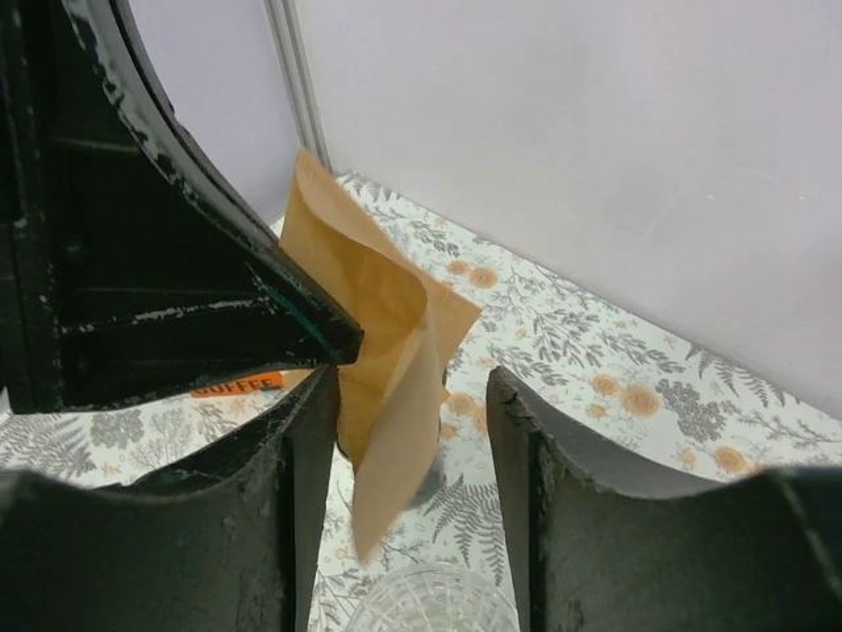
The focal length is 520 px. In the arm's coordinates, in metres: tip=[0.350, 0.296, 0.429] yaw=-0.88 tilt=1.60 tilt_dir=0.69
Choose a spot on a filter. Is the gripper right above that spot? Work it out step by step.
Filter: at (383, 348)
Spot straight below the gripper: (412, 384)
Offset right in the image ≈ -0.008 m
Offset up in the image ≈ 0.011 m
Image right, in the arm's axes = (cos(yaw), sin(yaw)) = (cos(-0.88), sin(-0.88)) = (0.637, -0.771)
Image up, in the arm's axes = (-sin(yaw), cos(yaw)) = (0.771, 0.637)
Move = offset right × image right + offset up × image up = -0.008 × (0.637, -0.771) + 0.011 × (0.771, 0.637) = (0.003, 0.013) m
New position = tip + move = (0.350, 0.296) + (0.003, 0.013) = (0.353, 0.309) m
Length of the move = √(0.003² + 0.013²) = 0.013 m
Lined up (within 0.02 m)? 0.013 < 0.02, so yes
